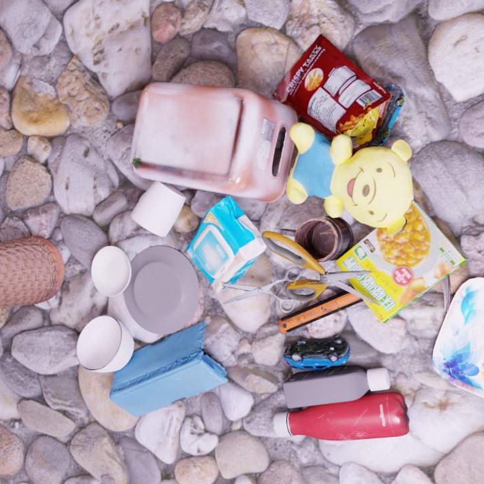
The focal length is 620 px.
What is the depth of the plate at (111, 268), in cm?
127.5
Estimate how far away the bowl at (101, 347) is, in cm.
125.1
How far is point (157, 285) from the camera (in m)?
1.235
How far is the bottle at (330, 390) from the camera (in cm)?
107.2
